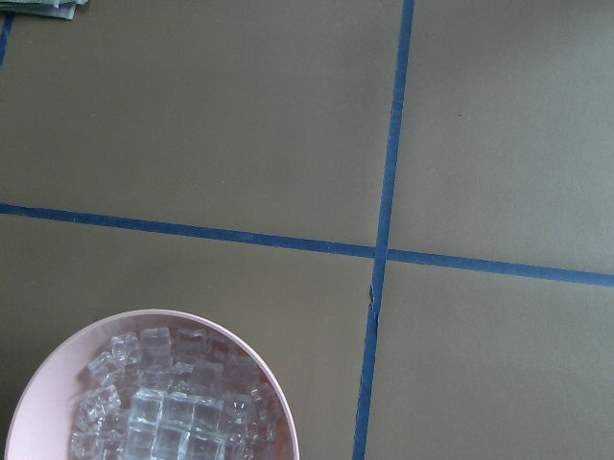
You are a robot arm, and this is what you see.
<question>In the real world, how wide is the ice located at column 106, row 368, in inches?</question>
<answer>Roughly 0.9 in</answer>
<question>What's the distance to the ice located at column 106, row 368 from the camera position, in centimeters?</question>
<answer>Roughly 34.8 cm</answer>
